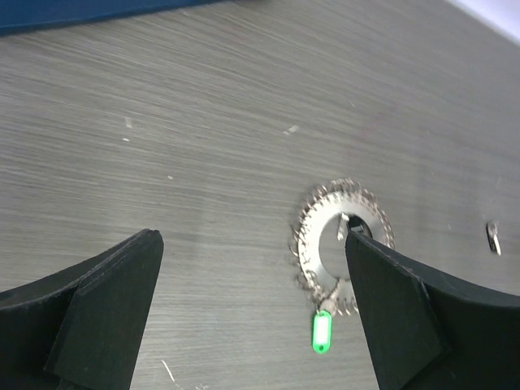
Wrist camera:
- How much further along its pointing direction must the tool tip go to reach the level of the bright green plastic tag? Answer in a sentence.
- For the fingertips to be even with the bright green plastic tag, the arm must advance 36 mm.
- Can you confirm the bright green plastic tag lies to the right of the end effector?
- Yes.
